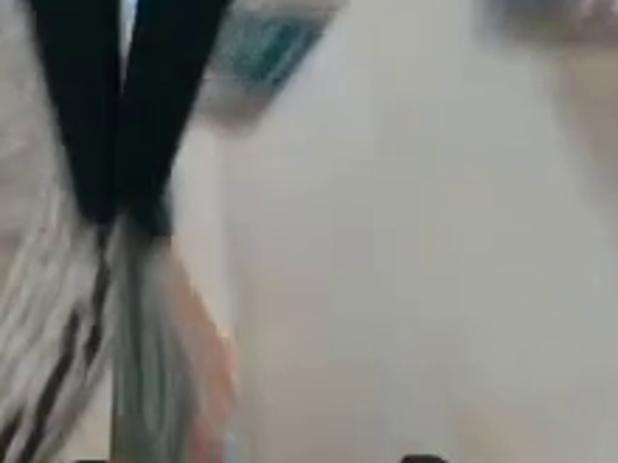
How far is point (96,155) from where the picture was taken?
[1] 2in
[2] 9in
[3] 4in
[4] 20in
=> [3]
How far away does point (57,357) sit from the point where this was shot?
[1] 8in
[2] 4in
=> [1]
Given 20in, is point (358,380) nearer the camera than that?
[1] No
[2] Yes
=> [2]
